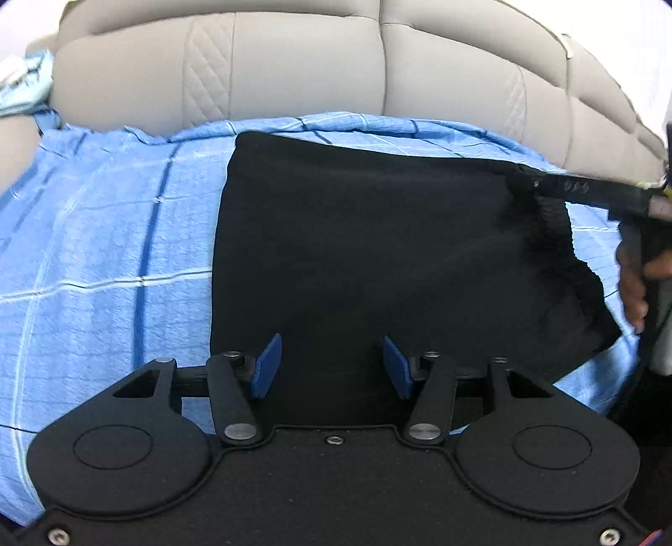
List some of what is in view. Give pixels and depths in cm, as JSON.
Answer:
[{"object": "black pants", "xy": [378, 252], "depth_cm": 19.5}, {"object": "blue checked sheet", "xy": [105, 252], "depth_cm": 19.5}]

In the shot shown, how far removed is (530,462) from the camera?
0.146 feet

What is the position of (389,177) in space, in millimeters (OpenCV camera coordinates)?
(44, -72, 243)

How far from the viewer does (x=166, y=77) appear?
0.393 m

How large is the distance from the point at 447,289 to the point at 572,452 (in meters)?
0.141

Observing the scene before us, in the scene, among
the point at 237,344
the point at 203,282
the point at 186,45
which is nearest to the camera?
the point at 237,344

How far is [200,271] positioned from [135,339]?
0.064 metres

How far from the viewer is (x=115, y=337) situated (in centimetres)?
14.7

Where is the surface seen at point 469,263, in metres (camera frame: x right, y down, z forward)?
(0.089, -0.002, 0.194)

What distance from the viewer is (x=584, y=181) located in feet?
0.543

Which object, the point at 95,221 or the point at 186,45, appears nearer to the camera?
the point at 95,221

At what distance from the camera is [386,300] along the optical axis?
172 millimetres

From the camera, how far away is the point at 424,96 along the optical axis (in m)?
0.542

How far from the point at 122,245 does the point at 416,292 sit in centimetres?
21.6

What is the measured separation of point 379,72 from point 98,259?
55.6 cm

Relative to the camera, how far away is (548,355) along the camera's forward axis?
0.155 meters

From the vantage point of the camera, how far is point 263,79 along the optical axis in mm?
444

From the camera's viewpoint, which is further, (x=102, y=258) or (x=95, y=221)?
(x=95, y=221)
